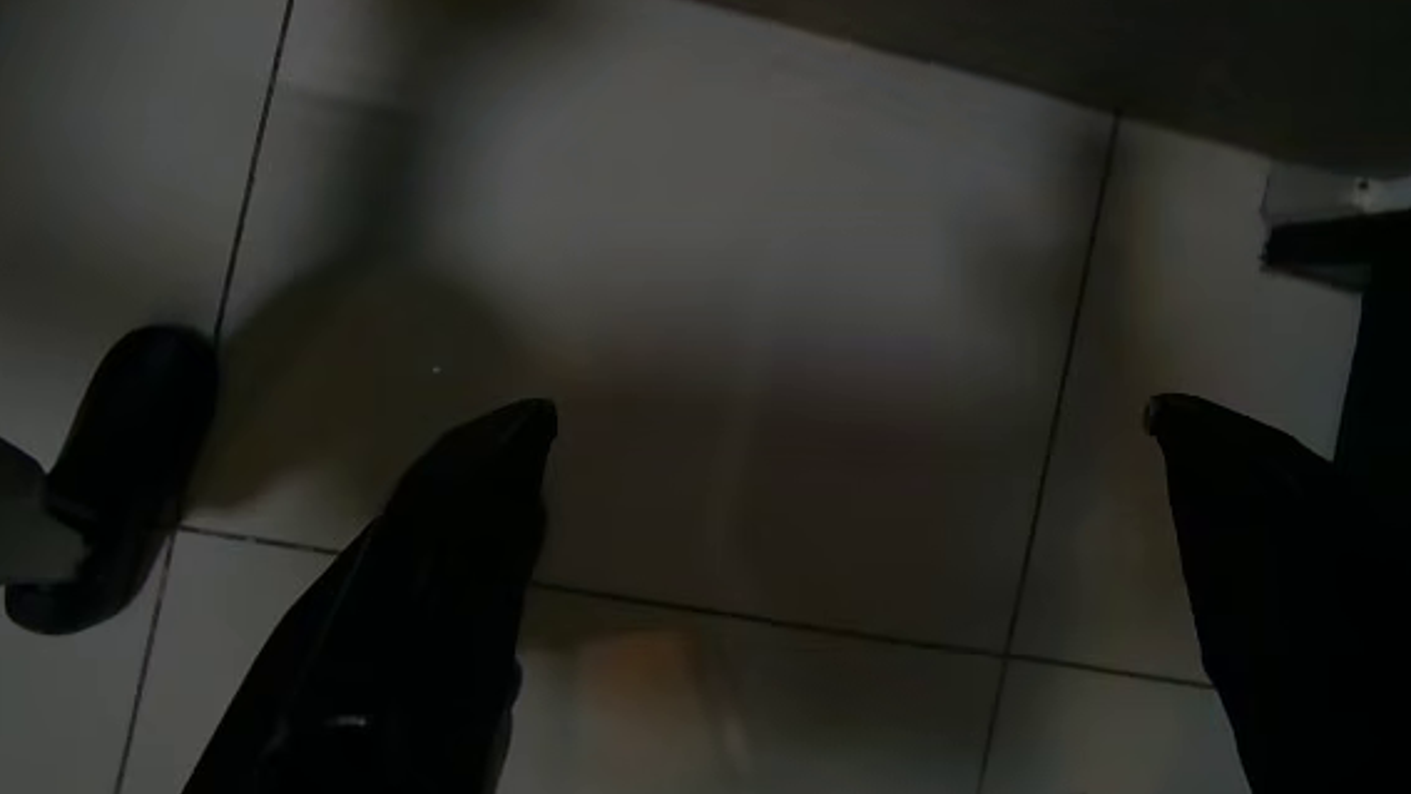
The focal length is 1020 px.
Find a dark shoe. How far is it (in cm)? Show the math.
Location: (103, 474)
Edges: (63, 630), (173, 329)
Size in pixels = sqrt((173 - 63)^2 + (630 - 329)^2) = 320 px
Actual size: about 17.9 cm
Distance from the camera = focal length * actual size / size in pixels = 1020 * 17.9 / 320 = 57.1 cm
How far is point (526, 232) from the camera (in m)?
0.641
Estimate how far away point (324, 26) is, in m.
0.620
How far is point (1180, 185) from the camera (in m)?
0.733
